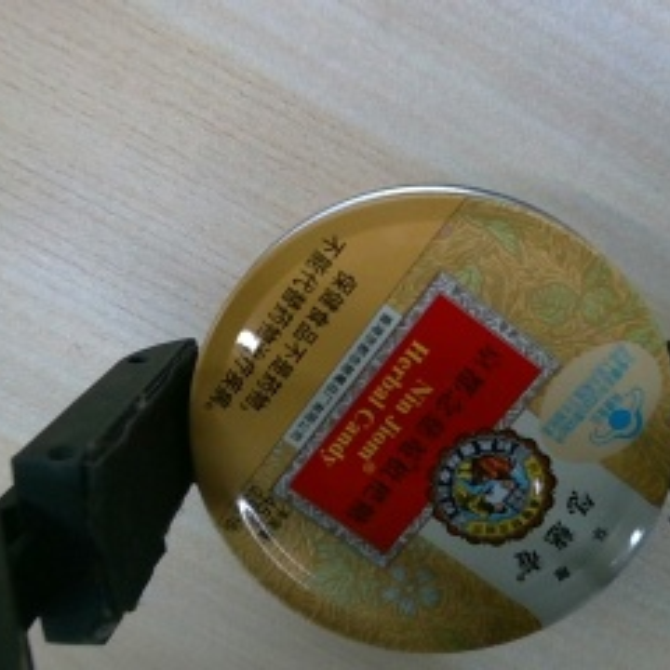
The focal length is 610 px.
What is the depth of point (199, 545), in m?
0.117
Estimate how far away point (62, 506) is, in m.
0.061
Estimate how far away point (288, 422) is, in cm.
8.7
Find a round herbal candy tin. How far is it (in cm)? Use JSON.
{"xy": [434, 408], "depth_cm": 8.6}
